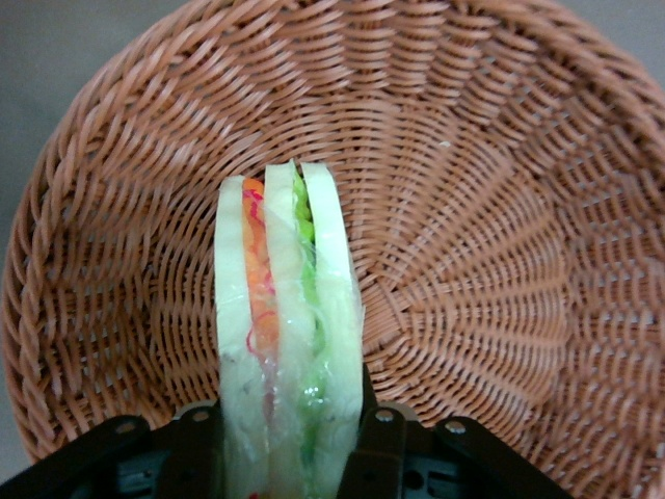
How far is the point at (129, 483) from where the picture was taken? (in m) 0.085
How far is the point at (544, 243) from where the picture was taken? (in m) 0.199
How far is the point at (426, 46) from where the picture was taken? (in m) 0.170
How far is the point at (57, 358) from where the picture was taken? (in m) 0.166
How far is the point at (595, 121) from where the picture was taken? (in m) 0.166
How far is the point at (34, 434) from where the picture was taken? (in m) 0.160
